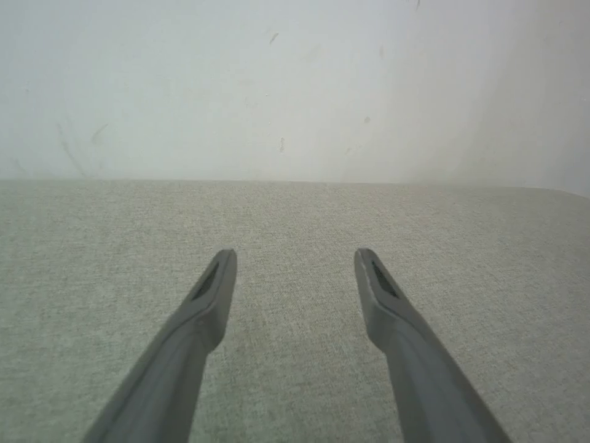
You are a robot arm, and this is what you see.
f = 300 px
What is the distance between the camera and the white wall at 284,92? 41.2cm
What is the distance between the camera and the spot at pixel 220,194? 27.2cm
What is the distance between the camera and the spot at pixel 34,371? 11.4cm
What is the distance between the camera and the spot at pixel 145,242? 19.5cm
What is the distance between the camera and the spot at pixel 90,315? 14.1cm
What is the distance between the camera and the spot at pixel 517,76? 49.7cm
